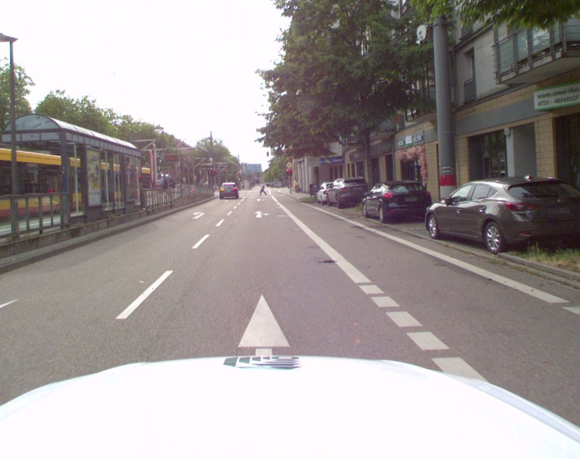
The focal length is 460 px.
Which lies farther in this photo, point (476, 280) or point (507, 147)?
point (507, 147)

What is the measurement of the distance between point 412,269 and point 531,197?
2.63 meters

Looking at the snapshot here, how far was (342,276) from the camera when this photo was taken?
742 cm

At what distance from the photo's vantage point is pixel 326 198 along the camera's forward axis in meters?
30.3

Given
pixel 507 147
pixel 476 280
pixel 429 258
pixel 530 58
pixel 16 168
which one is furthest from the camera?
pixel 507 147

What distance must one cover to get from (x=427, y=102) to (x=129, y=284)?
16.8m

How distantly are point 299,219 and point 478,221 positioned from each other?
34.5 ft

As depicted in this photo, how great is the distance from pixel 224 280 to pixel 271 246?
4072mm

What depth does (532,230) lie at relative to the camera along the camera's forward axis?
8612 mm

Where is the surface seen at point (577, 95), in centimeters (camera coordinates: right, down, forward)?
(788, -368, 1307)

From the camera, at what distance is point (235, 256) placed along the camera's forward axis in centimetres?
973

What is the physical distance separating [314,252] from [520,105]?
420 inches

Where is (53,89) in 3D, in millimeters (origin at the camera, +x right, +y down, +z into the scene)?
(-37488, -21736, 68280)

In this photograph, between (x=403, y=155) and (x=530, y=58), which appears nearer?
(x=530, y=58)

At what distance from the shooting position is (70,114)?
222ft

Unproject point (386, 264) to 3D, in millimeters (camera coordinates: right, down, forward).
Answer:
(1664, 579, 8451)

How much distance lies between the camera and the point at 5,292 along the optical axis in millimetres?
6325

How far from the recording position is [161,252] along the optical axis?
10.1 m

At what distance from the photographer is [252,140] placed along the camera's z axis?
3663 cm

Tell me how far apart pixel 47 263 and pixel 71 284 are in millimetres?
2592

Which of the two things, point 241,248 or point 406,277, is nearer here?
point 406,277

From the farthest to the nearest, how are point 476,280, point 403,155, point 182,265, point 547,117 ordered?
point 403,155
point 547,117
point 182,265
point 476,280

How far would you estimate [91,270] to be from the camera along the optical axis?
800 centimetres
